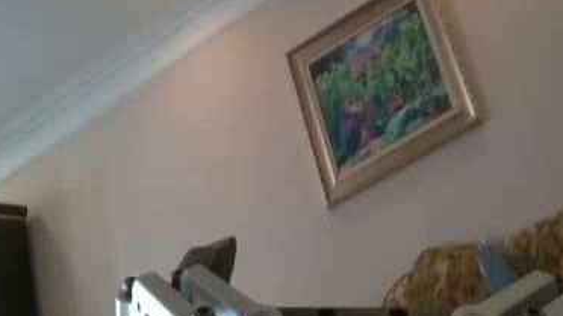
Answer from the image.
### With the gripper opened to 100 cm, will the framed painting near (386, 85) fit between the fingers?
yes

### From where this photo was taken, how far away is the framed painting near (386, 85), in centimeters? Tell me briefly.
From the lens, the framed painting near (386, 85) is about 243.6 cm away.

